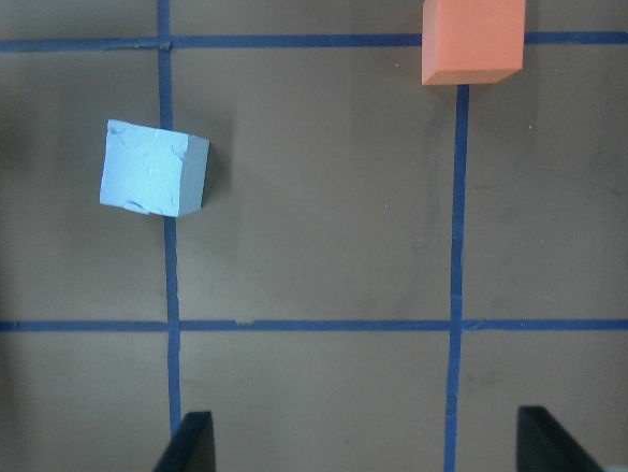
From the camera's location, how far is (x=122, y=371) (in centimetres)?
44.5

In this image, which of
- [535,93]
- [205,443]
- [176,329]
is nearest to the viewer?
[205,443]

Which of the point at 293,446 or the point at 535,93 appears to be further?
the point at 293,446

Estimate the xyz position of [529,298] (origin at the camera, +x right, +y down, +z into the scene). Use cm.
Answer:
(18.4, 5.3, 42.2)

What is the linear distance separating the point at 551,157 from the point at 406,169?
0.119 meters

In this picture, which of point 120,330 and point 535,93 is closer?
point 535,93

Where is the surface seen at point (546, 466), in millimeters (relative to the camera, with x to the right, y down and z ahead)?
(59, 58, 123)

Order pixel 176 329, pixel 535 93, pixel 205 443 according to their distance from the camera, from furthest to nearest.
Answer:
pixel 176 329 → pixel 535 93 → pixel 205 443

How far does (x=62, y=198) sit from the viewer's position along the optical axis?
0.426 meters

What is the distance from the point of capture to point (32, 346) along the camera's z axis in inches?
17.52

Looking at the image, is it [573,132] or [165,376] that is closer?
[573,132]

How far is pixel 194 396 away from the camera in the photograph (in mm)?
445

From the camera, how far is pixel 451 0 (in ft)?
1.088

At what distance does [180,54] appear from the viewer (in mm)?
406

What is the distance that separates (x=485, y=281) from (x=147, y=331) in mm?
295

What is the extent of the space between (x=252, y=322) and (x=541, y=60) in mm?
320

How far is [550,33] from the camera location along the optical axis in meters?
0.392

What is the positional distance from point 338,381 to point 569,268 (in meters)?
0.220

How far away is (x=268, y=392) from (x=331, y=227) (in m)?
0.157

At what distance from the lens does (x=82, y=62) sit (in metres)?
0.410

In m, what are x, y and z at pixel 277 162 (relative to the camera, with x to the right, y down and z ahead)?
(-0.030, -0.060, 0.414)

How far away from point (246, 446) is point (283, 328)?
116 millimetres

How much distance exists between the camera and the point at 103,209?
0.426 meters
